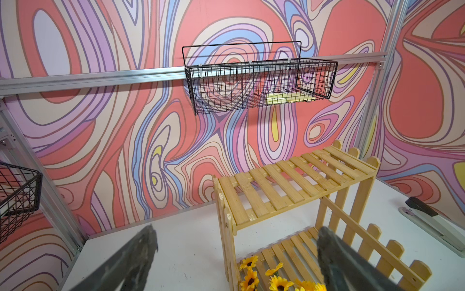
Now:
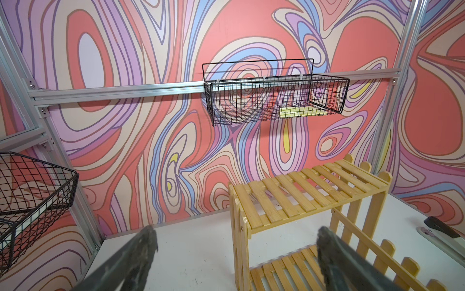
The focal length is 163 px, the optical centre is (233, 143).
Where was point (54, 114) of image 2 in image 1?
[11, 106]
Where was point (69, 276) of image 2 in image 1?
[48, 281]
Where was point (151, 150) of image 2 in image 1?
[131, 143]
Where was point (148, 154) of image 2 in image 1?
[129, 148]
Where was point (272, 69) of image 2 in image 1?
[258, 53]
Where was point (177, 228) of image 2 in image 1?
[165, 222]
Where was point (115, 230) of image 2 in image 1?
[98, 229]
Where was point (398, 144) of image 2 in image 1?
[383, 129]
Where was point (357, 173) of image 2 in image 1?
[345, 159]
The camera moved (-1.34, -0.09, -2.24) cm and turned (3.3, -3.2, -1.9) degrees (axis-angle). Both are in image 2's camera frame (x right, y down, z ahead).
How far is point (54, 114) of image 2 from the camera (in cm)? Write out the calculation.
In image 1: (11, 106)
Lens distortion: small
Corrected for the turn = (11, 106) rotated by (-3.3, 3.2, 1.9) degrees = (39, 111)
Shift in x = 39 − 54 = -15 px
Pixels from centre = 39 − 233 = -194 px
Depth = (focal length × move right − pixels from centre × move ahead) ÷ shift = (163 × (-1.34) − (-194) × (-2.24)) ÷ (-15) = (-218.42 − 434.56) ÷ (-15) = -652.98 ÷ (-15) = 43.5 cm
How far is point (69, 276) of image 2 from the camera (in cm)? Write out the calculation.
In image 1: (48, 281)
Lens distortion: small, but non-square pixels can throw off triangulation
Depth by eye ≈ 46.4 cm
